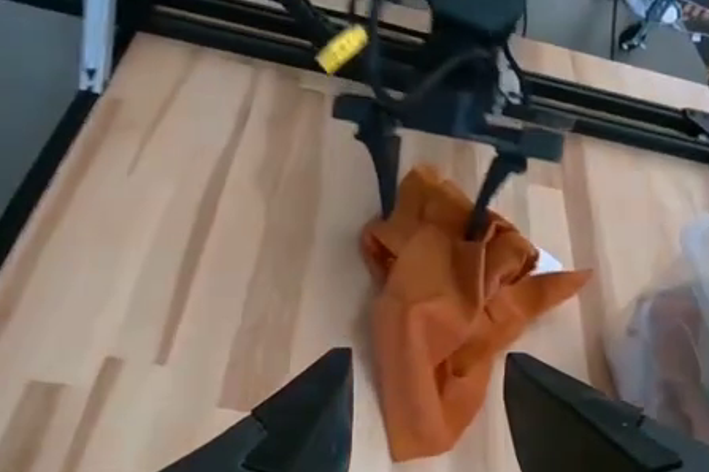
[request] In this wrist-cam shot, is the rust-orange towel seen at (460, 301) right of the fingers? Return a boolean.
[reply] true
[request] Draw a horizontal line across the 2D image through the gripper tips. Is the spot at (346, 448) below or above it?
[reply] below
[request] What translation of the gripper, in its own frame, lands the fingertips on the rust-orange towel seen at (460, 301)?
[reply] 4.8 centimeters to the right, 9.7 centimeters down, 26.9 centimeters forward
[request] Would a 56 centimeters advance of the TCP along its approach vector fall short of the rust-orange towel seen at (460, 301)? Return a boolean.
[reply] false
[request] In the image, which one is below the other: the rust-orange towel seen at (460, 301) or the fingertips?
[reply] the fingertips
